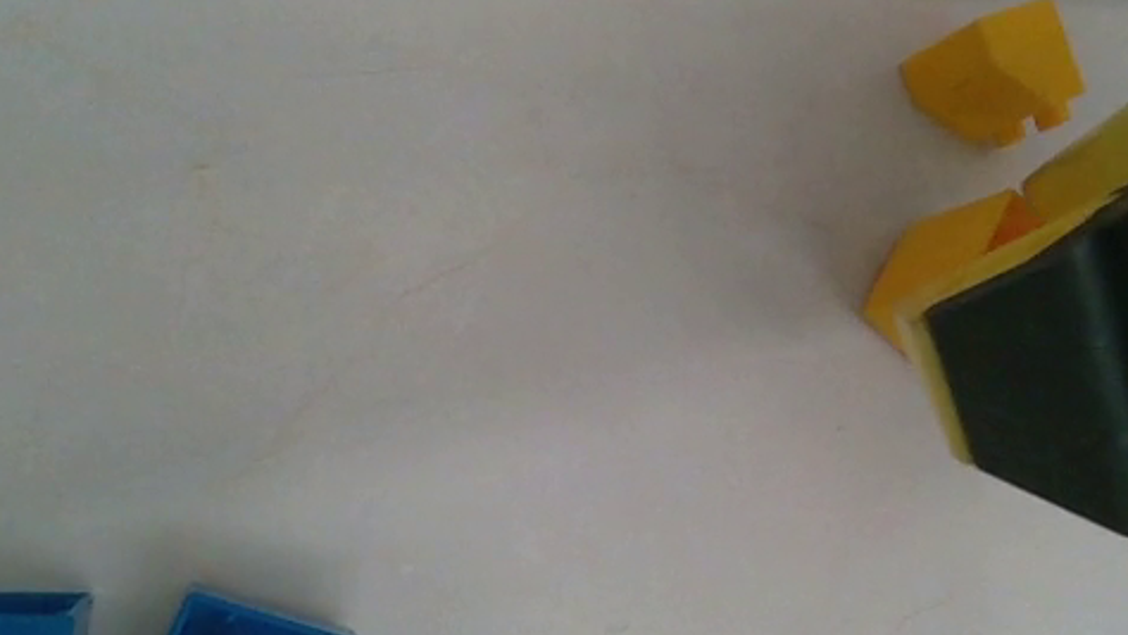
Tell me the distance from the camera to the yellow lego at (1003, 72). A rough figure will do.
~10 in
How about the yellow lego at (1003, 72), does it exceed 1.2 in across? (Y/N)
Y
